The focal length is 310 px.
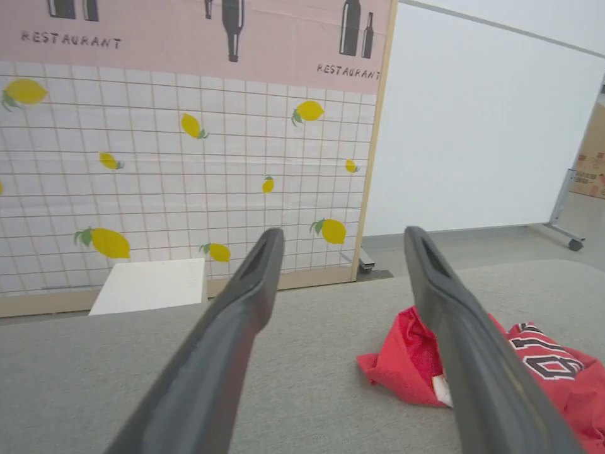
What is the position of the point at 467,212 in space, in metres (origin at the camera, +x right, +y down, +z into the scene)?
(0.668, -0.060, 1.197)

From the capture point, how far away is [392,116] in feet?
3.12

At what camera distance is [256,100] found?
68.5 centimetres

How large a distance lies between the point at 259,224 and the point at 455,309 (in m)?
0.76

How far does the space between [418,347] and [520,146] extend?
1194mm

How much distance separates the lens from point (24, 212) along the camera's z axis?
68.3cm

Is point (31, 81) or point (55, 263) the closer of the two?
point (31, 81)

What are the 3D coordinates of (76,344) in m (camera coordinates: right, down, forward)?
(-0.219, 0.114, 0.315)

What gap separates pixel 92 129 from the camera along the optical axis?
642 millimetres

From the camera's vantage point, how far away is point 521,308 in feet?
1.29

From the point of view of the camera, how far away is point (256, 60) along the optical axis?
2.132ft

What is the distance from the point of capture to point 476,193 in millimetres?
1168

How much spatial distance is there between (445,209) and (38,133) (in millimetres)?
1205

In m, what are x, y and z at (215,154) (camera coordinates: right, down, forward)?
(-0.197, -0.167, 0.717)

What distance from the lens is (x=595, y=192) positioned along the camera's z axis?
6.533 feet

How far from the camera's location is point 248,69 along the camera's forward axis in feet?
2.15

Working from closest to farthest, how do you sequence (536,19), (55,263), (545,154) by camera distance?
(55,263), (536,19), (545,154)

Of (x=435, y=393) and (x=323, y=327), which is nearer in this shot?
(x=435, y=393)

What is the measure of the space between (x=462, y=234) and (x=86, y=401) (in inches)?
51.58

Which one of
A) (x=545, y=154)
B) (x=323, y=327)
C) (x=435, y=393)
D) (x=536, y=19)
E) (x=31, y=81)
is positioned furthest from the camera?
(x=545, y=154)

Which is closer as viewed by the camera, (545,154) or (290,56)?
(290,56)

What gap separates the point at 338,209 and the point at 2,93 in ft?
2.41

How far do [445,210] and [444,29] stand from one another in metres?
0.62
